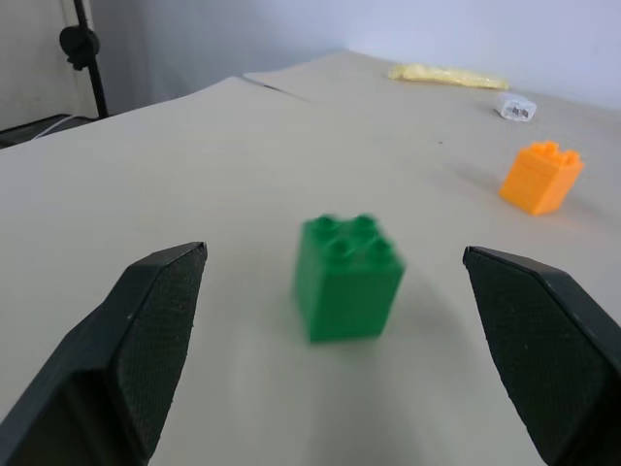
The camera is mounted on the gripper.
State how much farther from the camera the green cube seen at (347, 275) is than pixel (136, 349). 6.1cm
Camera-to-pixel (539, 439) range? 6.9cm
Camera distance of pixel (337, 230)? 13.4cm
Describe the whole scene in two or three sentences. A green toy block with round studs sits on a pale tabletop between two dark gripper fingers. Farther back on the right are an orange block, a small whitish item and a long yellowish item lying near the wall. A thin black pole stands at the upper left beyond the table.
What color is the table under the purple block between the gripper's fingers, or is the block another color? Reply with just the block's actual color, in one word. Green
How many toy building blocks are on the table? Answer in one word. Two
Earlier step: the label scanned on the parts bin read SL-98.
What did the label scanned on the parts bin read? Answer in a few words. It read SL-98
